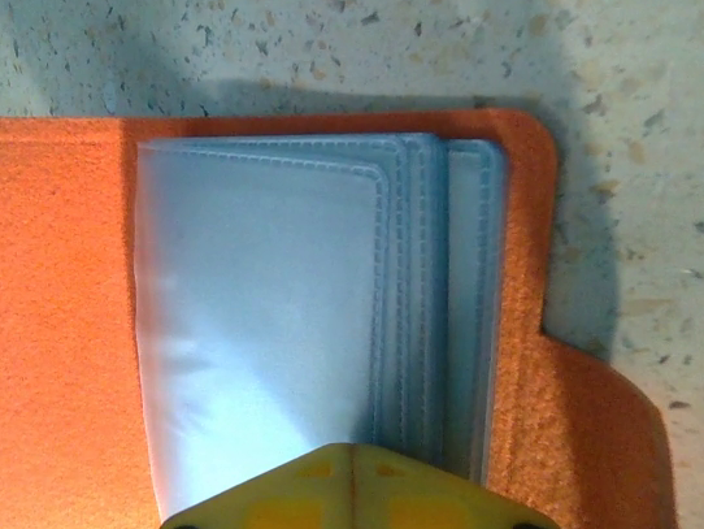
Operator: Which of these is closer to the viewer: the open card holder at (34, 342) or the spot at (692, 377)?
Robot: spot at (692, 377)
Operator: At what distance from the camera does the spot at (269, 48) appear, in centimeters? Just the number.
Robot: 9.6
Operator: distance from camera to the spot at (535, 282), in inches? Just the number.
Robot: 2.8
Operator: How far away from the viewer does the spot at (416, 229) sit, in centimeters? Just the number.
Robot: 7.7
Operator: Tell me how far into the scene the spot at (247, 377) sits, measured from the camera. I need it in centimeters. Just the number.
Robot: 10.6
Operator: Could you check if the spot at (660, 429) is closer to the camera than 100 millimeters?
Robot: yes
